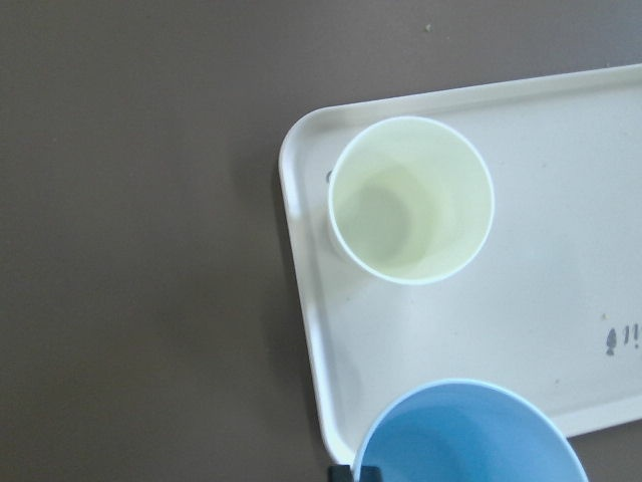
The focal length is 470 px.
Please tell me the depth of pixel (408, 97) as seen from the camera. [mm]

299 mm.

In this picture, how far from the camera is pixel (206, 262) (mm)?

281 mm.

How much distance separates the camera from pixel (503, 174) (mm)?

307 mm.

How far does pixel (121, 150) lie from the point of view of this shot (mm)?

282 mm.

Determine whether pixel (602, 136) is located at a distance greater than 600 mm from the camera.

No.

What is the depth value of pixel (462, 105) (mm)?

307 mm.

